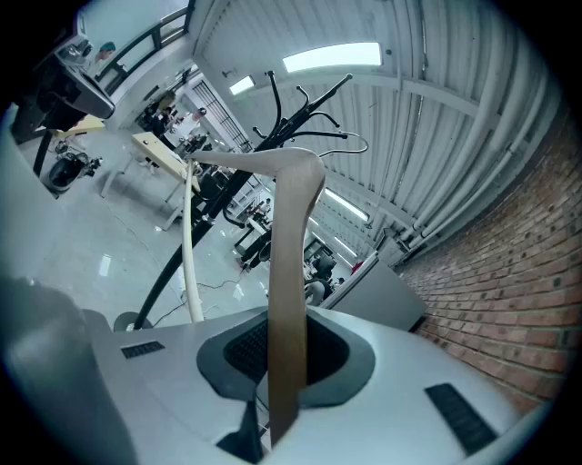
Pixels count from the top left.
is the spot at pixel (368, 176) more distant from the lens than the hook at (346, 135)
yes
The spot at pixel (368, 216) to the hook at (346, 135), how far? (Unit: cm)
251.8 cm
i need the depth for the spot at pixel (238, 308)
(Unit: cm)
174.7 cm
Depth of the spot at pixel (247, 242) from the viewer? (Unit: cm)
398.7 cm
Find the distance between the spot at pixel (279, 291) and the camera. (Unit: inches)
3.5 in
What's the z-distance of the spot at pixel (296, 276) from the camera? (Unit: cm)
9.1 cm
